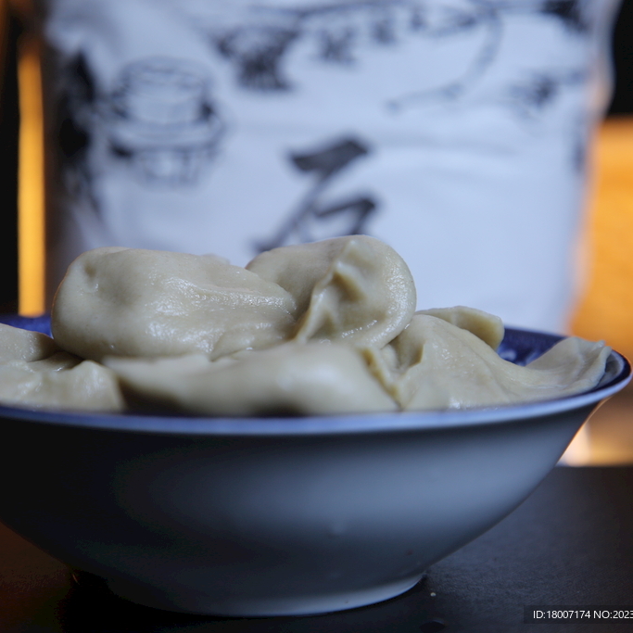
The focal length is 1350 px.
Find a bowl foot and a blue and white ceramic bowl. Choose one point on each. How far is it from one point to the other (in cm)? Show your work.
Bowl foot: at (247, 601), depth ≈ 33.6 cm
Blue and white ceramic bowl: at (236, 481), depth ≈ 30.3 cm
Difference across the image ≈ 3.4 cm
Depth difference = 33.6 - 30.3 = 3.3 cm
Total distance = √(difference across the image² + depth difference²) = √(3.4² + 3.3²) = 4.7 cm
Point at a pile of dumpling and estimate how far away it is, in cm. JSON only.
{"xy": [259, 340], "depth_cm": 35.8}
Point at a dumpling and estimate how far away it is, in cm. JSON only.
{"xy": [256, 383], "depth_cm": 30.6}
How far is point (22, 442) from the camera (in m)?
0.306
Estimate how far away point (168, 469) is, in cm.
30.1
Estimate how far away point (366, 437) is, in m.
0.298
